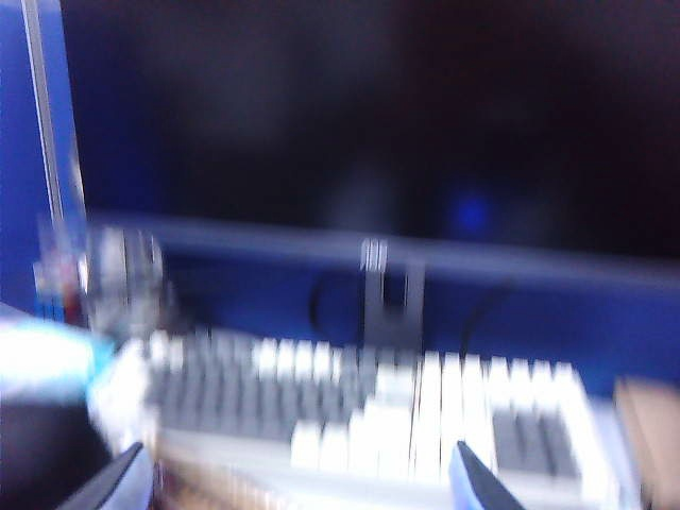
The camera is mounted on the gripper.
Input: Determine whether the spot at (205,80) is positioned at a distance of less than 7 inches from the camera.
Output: no
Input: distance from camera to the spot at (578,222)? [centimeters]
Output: About 36.3 centimeters.
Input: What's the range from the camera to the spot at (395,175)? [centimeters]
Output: That's 39.2 centimeters.
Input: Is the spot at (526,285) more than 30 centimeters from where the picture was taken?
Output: yes
